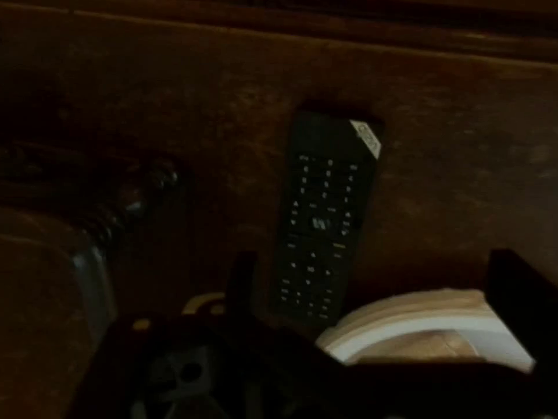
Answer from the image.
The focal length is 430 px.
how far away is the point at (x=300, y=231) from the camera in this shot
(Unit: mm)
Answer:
287
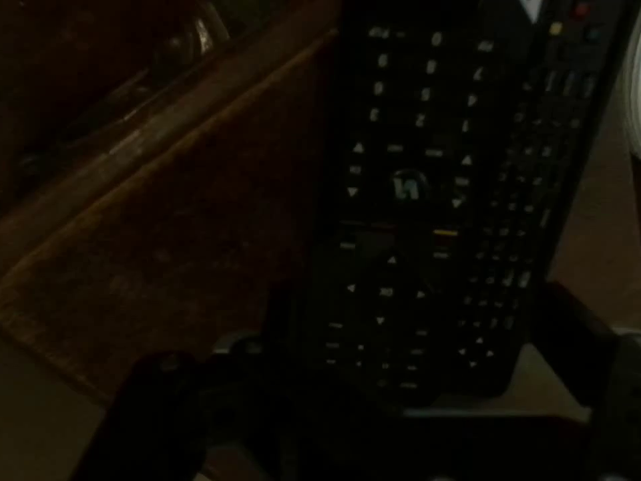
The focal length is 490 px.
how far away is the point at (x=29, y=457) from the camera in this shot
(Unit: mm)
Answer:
315
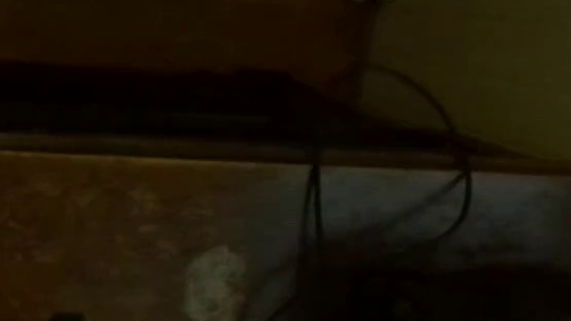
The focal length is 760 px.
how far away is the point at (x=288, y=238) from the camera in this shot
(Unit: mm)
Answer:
592
